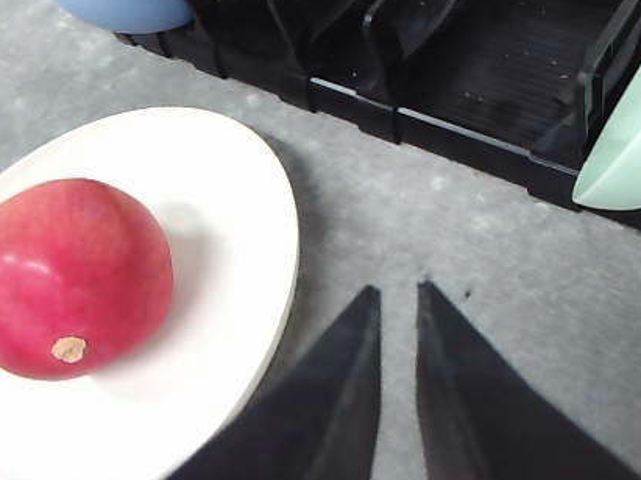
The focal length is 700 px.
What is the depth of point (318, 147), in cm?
35.5
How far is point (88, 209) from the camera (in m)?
0.27
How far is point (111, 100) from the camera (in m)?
0.42
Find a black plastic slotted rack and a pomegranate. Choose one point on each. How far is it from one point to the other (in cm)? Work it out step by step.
Black plastic slotted rack: at (485, 63), depth ≈ 34.9 cm
Pomegranate: at (66, 265), depth ≈ 25.7 cm
Difference across the image ≈ 18.4 cm
Depth difference = 34.9 − 25.7 = 9.2 cm
Total distance = √(difference across the image² + depth difference²) = √(18.4² + 9.2²) = 20.6 cm
